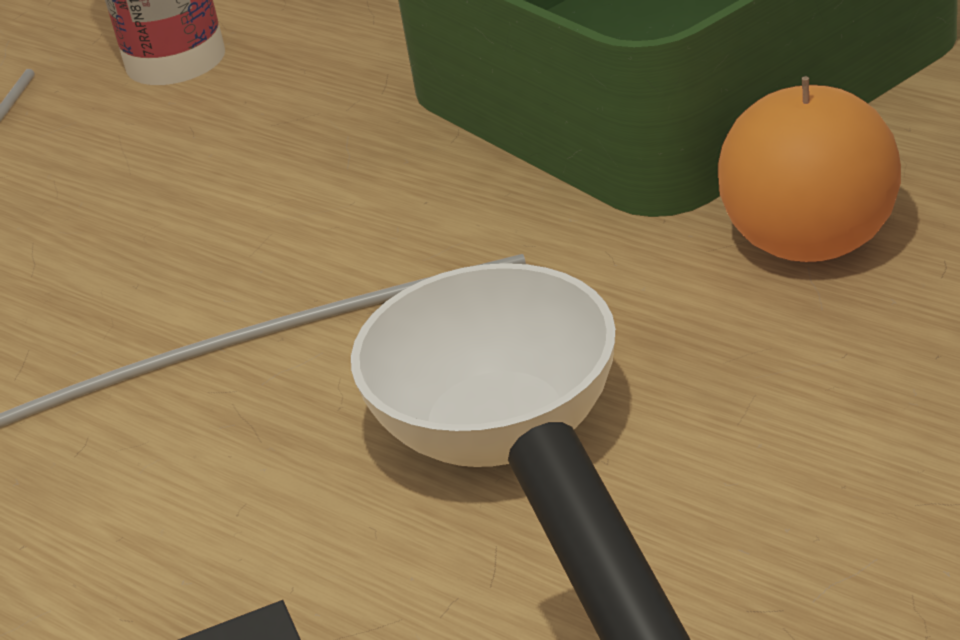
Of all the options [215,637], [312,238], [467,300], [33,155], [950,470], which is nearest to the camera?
[215,637]

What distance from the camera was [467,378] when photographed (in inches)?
26.29

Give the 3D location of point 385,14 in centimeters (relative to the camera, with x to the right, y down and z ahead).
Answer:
(-4.7, -15.2, 91.2)

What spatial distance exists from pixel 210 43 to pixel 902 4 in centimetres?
33.0

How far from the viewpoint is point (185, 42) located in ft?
2.874

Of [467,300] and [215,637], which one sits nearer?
[215,637]

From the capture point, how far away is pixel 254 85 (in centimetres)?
87.3

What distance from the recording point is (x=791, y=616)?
0.560 meters

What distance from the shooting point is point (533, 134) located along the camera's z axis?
0.770 metres

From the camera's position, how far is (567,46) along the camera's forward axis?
0.718 m

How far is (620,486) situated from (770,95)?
0.559 ft

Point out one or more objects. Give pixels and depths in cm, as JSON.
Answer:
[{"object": "bowl", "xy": [483, 359], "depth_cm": 67.0}]

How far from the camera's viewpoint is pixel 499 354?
67.0cm

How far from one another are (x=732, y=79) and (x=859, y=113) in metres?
0.066

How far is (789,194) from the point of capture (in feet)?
2.176

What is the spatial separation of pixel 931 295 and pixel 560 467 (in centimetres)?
21.7

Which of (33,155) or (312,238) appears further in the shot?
(33,155)

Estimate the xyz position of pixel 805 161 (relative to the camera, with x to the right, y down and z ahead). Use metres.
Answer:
(0.118, -0.057, 0.660)
